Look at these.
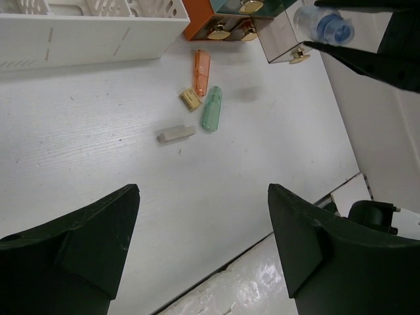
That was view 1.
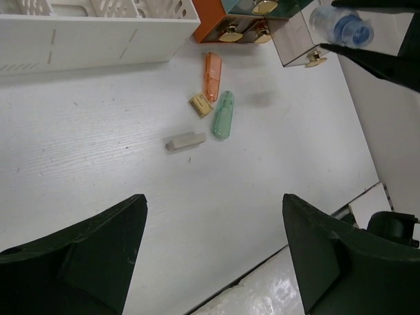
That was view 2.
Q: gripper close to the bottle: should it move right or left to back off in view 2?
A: left
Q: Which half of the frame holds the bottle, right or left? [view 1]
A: right
